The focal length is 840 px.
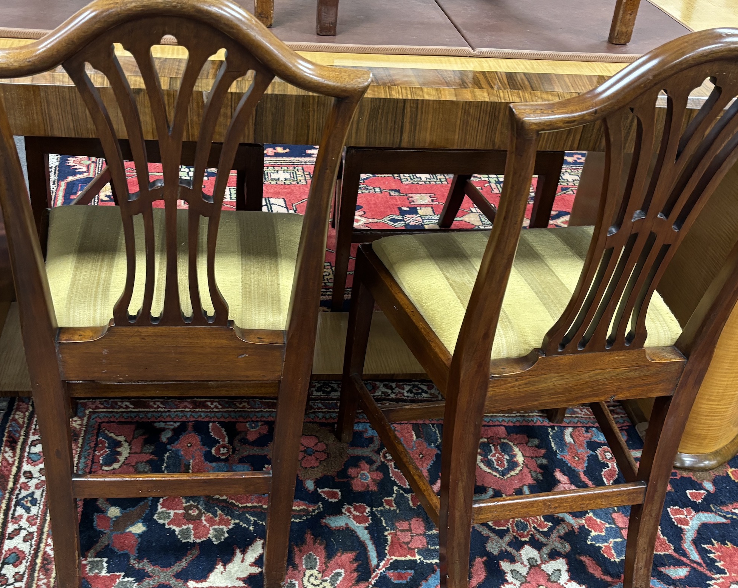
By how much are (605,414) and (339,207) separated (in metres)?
1.06

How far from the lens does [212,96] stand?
0.96m

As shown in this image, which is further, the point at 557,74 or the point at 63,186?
the point at 63,186

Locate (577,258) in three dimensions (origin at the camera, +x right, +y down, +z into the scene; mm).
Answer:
(363, -61, 1446)

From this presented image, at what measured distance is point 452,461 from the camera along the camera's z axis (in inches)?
51.2

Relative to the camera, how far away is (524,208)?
1.07 metres

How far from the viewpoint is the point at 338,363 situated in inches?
77.6

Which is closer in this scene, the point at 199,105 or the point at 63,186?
the point at 199,105

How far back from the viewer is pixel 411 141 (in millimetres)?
1281

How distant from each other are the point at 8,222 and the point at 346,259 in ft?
3.48

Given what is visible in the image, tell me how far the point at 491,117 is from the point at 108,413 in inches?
42.5

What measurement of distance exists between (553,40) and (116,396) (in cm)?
100

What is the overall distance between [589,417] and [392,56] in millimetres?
1006

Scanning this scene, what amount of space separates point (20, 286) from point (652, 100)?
0.83 metres

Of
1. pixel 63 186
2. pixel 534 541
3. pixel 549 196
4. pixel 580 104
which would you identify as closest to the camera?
pixel 580 104

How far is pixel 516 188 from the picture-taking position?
104cm

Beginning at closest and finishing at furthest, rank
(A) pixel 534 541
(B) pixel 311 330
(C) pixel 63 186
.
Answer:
(B) pixel 311 330 < (A) pixel 534 541 < (C) pixel 63 186

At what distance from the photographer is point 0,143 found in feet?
3.27

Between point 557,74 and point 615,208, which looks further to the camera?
point 557,74

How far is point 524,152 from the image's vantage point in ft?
3.26

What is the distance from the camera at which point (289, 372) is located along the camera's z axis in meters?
1.25

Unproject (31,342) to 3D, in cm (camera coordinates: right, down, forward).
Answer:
(-46, 7, 117)

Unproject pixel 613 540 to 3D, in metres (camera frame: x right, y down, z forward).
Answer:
(0.48, 0.49, 1.63)
